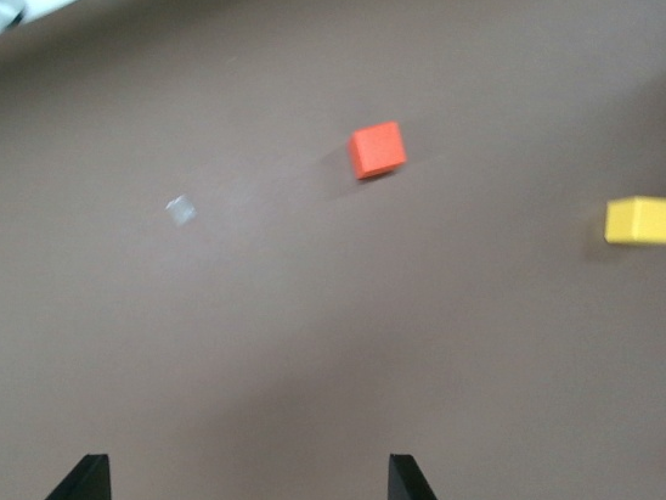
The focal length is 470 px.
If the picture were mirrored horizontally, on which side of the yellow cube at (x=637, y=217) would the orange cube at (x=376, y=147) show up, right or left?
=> right
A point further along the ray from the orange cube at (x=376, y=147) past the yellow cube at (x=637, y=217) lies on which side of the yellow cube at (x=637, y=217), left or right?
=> right
